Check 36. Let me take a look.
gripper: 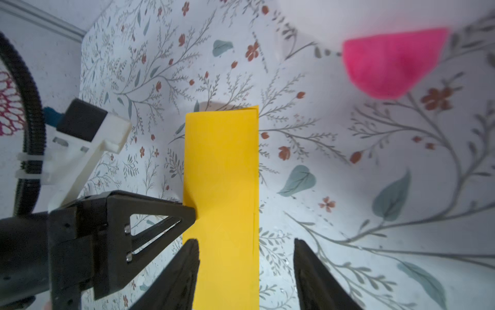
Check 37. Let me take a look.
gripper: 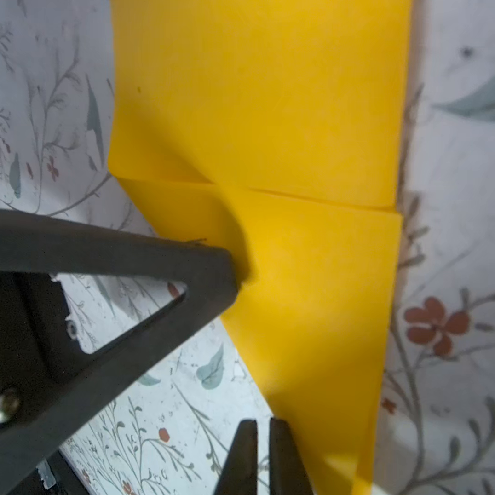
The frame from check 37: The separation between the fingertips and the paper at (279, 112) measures 8.6 centimeters.
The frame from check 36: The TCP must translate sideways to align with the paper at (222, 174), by 2.3 centimeters to the left.
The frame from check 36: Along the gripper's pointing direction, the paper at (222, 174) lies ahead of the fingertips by 9.1 centimeters.
